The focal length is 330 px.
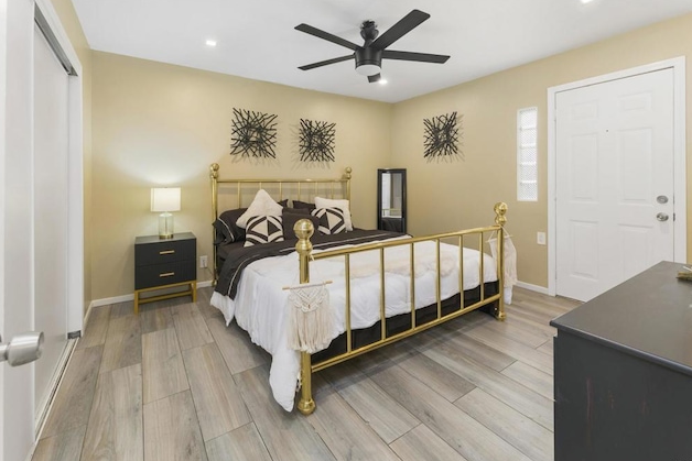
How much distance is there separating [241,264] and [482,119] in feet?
10.7

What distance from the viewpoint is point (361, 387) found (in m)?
1.94

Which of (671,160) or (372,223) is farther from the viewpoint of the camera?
(372,223)

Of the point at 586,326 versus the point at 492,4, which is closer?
the point at 586,326

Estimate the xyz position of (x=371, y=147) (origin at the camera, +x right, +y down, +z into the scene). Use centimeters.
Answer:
(40, -128, 508)

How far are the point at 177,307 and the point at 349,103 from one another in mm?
3497

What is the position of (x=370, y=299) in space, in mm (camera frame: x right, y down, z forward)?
(155, 436, 2043)

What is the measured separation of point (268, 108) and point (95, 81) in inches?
67.7

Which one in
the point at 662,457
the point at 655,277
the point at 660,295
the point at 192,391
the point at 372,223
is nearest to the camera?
the point at 662,457

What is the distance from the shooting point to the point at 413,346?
2430 millimetres

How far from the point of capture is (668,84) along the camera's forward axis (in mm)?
2683

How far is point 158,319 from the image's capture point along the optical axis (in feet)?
9.60

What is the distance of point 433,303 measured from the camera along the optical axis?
238 centimetres

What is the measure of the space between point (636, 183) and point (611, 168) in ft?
0.77

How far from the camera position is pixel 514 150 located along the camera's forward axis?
3683 millimetres

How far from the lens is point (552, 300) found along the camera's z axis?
333 cm

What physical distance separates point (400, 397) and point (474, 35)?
117 inches

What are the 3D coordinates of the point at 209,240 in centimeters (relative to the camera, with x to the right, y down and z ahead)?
(-159, 12, 380)

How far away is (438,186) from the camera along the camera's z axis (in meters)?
4.58

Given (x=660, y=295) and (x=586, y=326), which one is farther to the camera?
(x=660, y=295)

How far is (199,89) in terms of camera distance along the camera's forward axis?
3.62 m

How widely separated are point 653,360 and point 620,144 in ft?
10.1

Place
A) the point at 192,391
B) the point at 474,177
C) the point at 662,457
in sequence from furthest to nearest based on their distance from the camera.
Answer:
the point at 474,177 → the point at 192,391 → the point at 662,457
